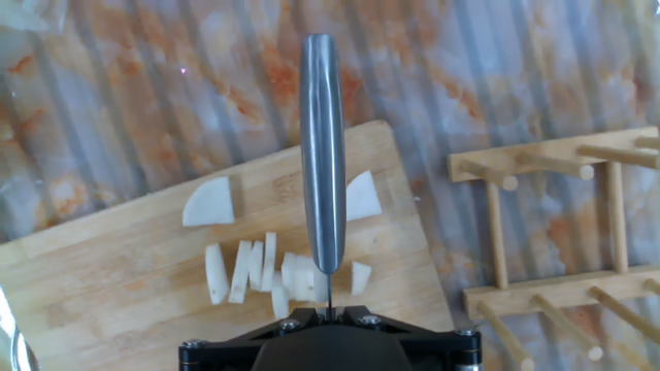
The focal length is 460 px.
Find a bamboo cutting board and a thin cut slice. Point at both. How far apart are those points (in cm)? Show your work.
Bamboo cutting board: pixel (104, 274), depth ≈ 38.0 cm
Thin cut slice: pixel (363, 204), depth ≈ 36.0 cm
Gap in the image plane ≈ 21.7 cm
Depth gap = 38.0 - 36.0 = 2.0 cm
Total distance = √(gap in the image plane² + depth gap²) = √(21.7² + 2.0²) = 21.8 cm
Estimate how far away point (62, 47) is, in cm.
37.2
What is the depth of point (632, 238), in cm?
38.4
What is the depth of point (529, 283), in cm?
38.4
